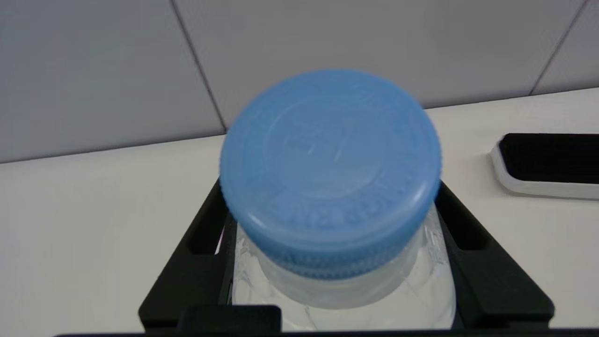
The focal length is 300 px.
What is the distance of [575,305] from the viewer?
0.787 ft

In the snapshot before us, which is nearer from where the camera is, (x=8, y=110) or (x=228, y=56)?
(x=228, y=56)

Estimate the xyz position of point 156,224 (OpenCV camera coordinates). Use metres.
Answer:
(-0.163, 0.058, 0.331)

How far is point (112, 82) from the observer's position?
33.8cm

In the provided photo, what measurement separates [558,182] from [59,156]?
1.979 ft

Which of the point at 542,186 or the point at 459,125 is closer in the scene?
the point at 542,186

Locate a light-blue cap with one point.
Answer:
(330, 171)

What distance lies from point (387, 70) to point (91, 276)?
38.9cm

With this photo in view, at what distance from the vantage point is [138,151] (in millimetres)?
411

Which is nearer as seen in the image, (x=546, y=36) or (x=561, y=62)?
(x=546, y=36)

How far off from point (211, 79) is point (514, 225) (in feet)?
1.153

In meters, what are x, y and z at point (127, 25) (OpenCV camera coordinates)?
(-0.172, -0.144, 0.293)

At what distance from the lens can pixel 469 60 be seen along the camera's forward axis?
0.352m

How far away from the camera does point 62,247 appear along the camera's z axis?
32.6 cm

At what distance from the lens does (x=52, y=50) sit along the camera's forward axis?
306mm

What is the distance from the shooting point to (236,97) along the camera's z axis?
36.8 centimetres

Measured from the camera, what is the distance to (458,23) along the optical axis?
0.317 m

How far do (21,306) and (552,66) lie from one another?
0.638m
